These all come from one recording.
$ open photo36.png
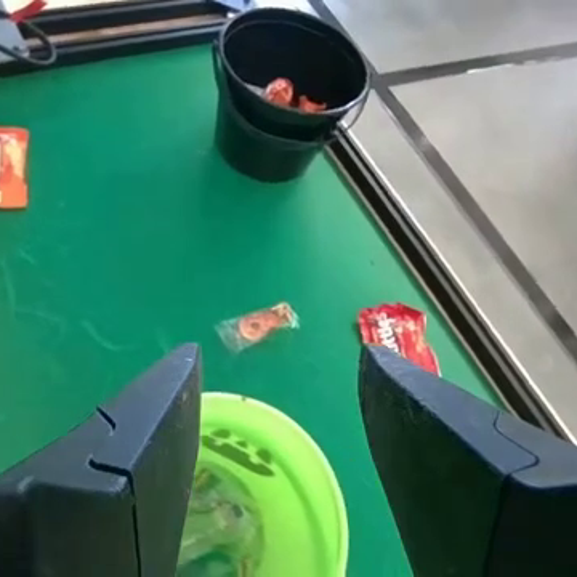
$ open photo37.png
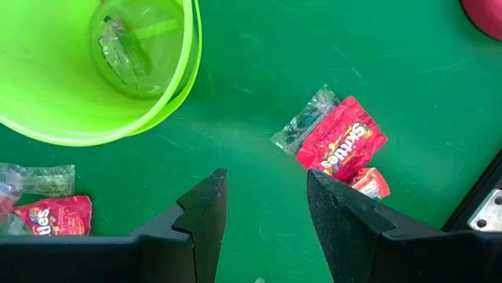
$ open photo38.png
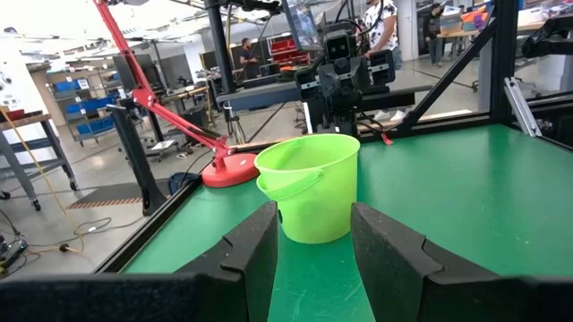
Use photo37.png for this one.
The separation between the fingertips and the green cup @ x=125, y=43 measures 20.9 centimeters.
